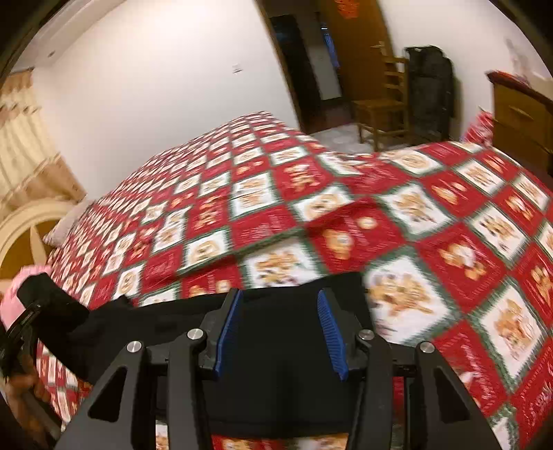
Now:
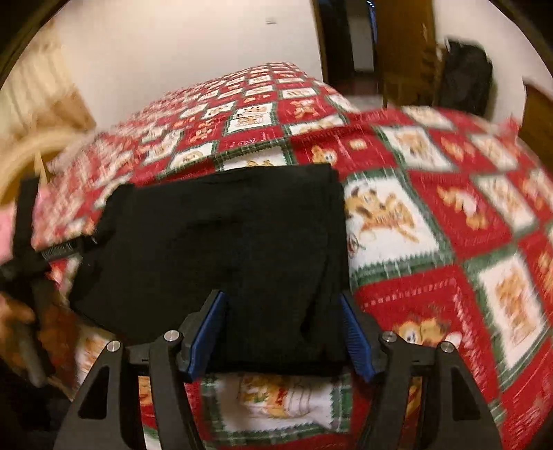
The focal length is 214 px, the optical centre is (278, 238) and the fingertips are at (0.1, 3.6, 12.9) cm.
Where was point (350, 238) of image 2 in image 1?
[381, 324]
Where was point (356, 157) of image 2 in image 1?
[368, 240]
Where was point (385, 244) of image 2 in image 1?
[409, 323]
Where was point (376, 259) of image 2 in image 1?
[404, 336]
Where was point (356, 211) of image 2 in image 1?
[382, 299]
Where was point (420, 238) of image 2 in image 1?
[434, 309]
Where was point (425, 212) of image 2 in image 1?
[435, 282]
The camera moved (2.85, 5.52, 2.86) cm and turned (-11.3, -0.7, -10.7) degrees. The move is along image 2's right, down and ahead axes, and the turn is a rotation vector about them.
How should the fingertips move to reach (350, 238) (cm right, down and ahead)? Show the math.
Match in image 1: (381, 324)
Lens distortion: too large to triangulate
Estimated depth ≈ 13.2 cm
Right of the camera ≈ 4.6 cm
Down from the camera ≈ 0.0 cm
Offset = (right, down, depth) − fingertips = (4.6, 0.0, 13.2) − (0.1, 3.6, 12.9) = (4.5, -3.6, 0.3) cm
If I closed now, would that point be between the fingertips? no
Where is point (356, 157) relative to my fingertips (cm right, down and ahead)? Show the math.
Match in image 1: (368, 240)
Lens distortion: too large to triangulate
Estimated depth ≈ 18.6 cm
Right of the camera ≈ 7.5 cm
Down from the camera ≈ -7.8 cm
Offset = (right, down, depth) − fingertips = (7.5, -7.8, 18.6) − (0.1, 3.6, 12.9) = (7.4, -11.4, 5.7) cm
If I closed now, would that point be between the fingertips? no
